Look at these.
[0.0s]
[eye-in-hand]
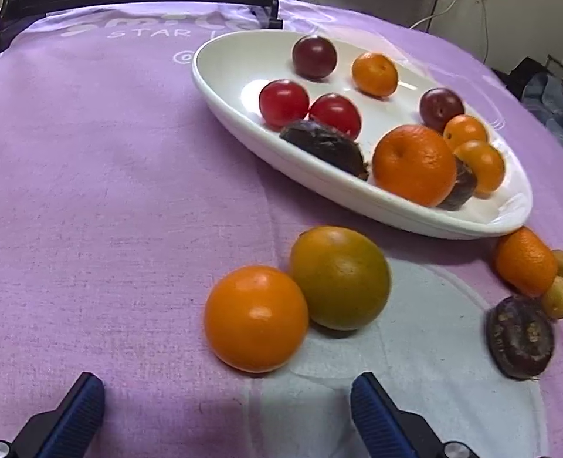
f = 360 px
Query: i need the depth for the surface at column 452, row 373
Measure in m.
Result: 0.139 meters
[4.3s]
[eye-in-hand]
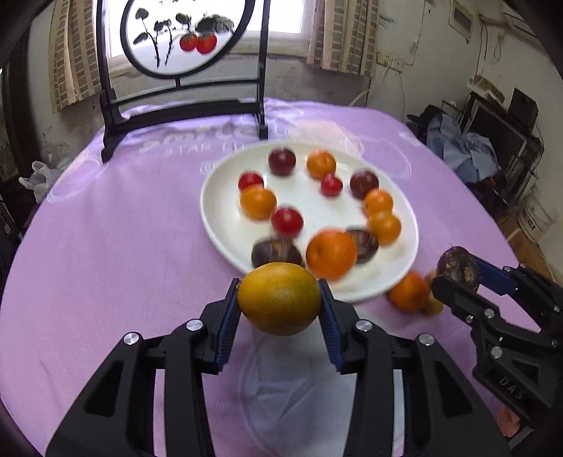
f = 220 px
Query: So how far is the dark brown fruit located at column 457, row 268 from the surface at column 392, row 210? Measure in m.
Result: 0.147 meters
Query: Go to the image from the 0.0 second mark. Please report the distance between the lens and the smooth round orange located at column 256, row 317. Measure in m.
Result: 0.106 meters
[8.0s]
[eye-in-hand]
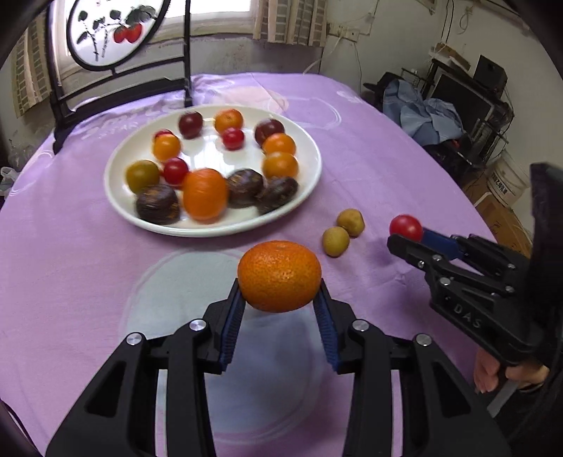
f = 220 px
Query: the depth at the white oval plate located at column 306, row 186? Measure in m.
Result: 0.199 meters
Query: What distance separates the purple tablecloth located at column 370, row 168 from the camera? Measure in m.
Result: 0.279 meters
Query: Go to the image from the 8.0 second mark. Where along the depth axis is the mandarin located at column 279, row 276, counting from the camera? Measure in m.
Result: 0.094 meters
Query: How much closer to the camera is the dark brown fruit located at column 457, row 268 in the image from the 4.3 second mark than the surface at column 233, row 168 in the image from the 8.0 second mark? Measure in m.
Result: 0.137 meters
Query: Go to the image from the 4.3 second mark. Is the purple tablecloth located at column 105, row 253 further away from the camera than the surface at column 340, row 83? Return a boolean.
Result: False
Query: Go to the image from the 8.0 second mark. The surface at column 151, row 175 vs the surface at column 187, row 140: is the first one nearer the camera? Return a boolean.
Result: True
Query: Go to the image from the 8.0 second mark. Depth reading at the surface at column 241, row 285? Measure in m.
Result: 0.101 meters
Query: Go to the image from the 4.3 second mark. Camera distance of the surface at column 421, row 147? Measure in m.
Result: 0.428 meters
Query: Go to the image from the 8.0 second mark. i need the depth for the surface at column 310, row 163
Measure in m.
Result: 0.238 meters
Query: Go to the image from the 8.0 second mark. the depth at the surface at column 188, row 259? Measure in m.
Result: 0.174 meters
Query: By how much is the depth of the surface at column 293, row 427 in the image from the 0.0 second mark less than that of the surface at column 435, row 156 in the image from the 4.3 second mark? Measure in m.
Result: 0.319 meters
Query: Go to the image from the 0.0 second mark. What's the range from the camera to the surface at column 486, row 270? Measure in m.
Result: 0.191 meters
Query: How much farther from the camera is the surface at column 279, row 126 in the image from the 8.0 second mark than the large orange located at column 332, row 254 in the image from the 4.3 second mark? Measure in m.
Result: 0.085 meters
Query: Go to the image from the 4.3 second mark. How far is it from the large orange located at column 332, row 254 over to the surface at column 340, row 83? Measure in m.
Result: 1.102 meters
